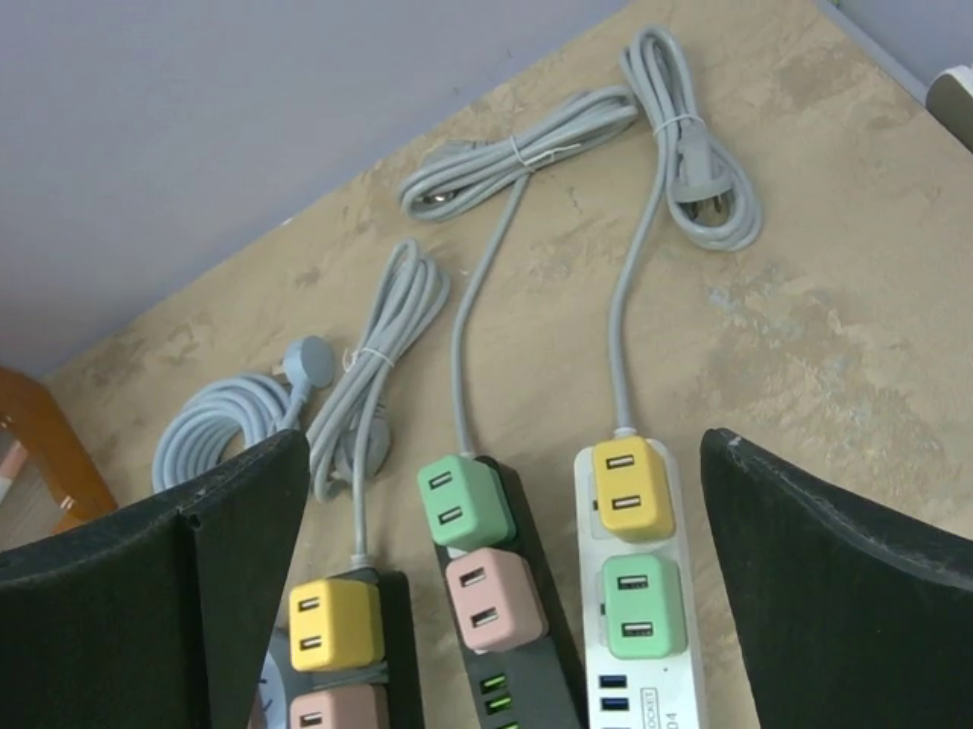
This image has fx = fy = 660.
Prompt: If the frame were rotated by two half-turns, where would the yellow plug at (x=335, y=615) sit relative to the black socket strip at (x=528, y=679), left or right?
Response: left

Prompt: Taking error as where the robot ended minus where it should be, in image x increasing rightward: if it should be at the black socket strip but ended at the yellow plug, is the error negative or positive?
Response: negative

